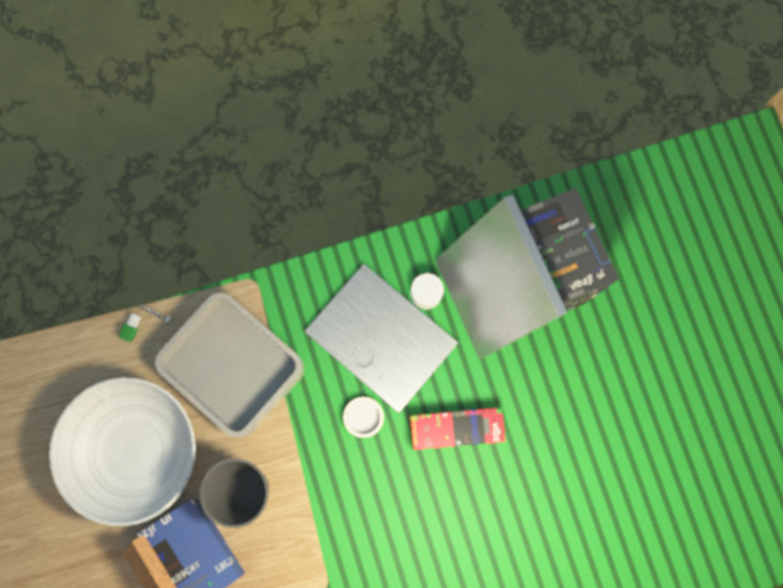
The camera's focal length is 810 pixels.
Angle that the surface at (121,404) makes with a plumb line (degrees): 53 degrees
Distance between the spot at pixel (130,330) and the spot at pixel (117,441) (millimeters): 142 mm
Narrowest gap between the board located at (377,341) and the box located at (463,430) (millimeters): 14 mm
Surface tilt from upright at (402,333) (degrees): 90 degrees
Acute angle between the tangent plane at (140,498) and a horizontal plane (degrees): 37 degrees
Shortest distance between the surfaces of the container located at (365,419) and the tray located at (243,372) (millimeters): 71 mm
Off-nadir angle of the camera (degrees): 11 degrees
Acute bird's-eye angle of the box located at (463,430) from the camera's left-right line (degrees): 5 degrees
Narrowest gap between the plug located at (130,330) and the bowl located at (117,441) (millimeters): 61 mm
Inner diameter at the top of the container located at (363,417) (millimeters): 43 mm
